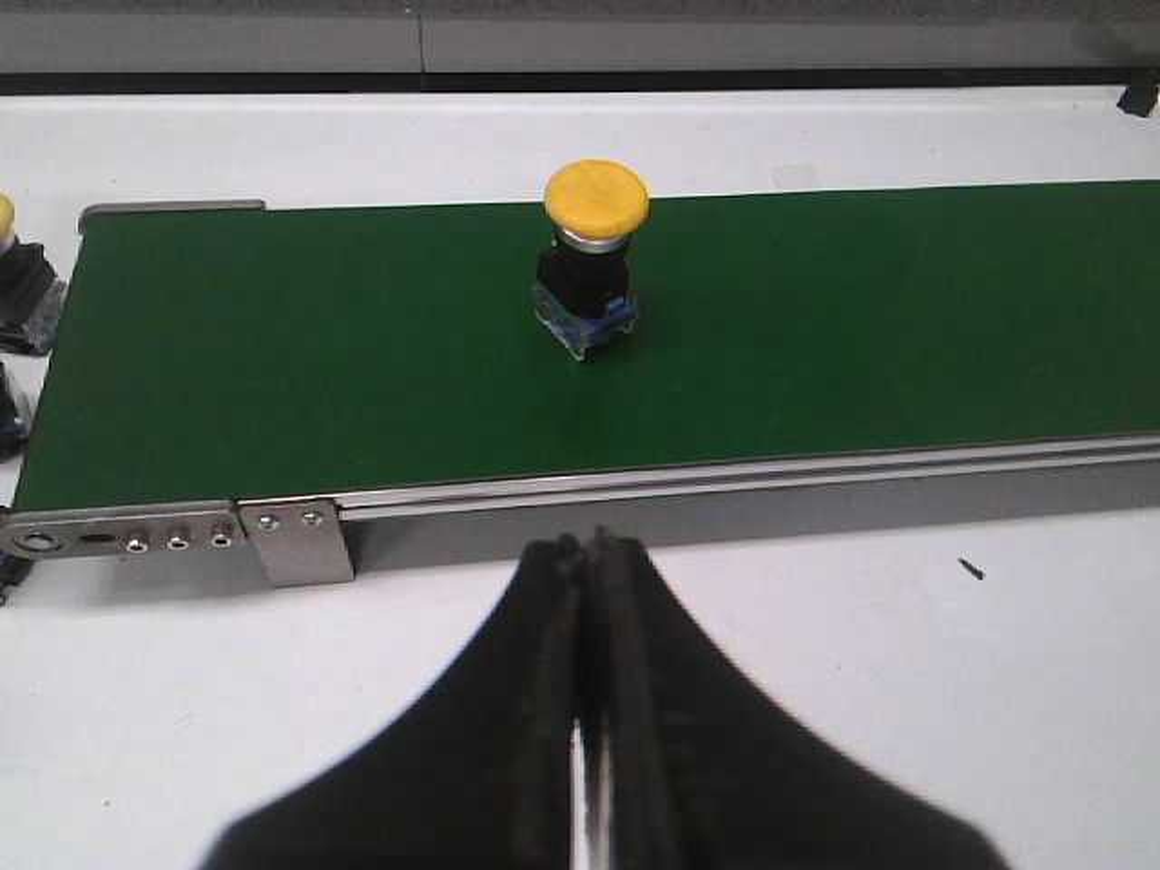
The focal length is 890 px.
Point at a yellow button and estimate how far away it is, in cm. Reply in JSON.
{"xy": [593, 198], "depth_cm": 30.6}
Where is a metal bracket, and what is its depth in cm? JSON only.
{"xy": [296, 535], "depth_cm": 33.7}
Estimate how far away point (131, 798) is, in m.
0.323
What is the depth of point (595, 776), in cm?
9.9
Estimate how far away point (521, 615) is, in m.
0.095
